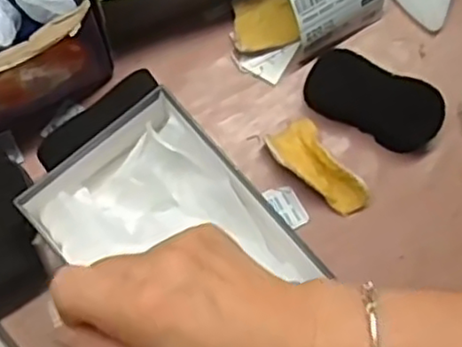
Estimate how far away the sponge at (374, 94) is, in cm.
65.6
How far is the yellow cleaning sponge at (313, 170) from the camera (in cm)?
63.8
